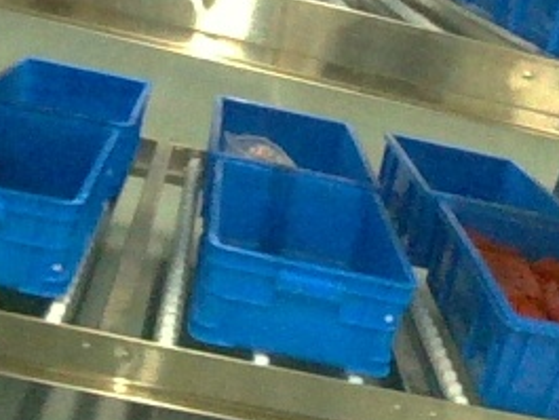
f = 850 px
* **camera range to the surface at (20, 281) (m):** 1.4
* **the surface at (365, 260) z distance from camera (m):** 1.6
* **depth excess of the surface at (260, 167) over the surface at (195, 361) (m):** 0.3
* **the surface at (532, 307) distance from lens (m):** 1.6
